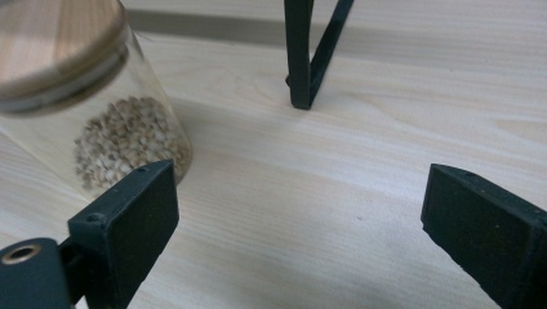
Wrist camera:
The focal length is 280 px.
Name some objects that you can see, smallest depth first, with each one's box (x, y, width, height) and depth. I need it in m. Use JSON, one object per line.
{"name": "glass jar", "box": [0, 0, 191, 200], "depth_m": 0.094}
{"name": "black metal stand", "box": [284, 0, 69, 109], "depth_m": 0.161}

